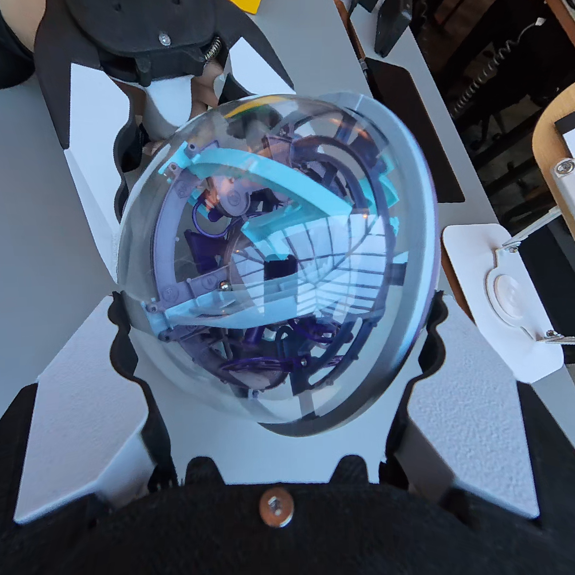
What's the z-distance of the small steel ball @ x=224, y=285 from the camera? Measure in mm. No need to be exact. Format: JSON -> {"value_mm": 101}
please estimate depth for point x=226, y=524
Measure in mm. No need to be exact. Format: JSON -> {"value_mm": 46}
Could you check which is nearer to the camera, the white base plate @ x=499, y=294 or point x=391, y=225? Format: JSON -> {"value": "point x=391, y=225"}
